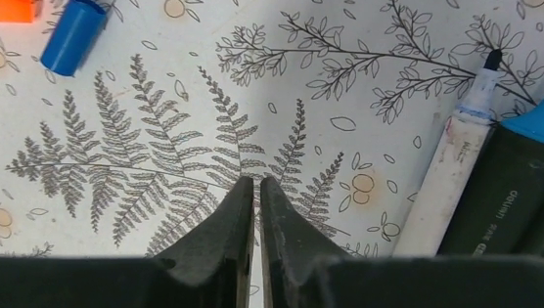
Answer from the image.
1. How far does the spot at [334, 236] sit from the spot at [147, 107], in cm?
9.9 cm.
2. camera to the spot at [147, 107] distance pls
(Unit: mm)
182 mm.
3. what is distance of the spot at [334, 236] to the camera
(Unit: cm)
18.8 cm.
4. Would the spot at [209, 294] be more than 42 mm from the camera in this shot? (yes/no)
Yes.
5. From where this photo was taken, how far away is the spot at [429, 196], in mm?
165 mm.
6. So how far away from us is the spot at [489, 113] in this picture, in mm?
154 mm.
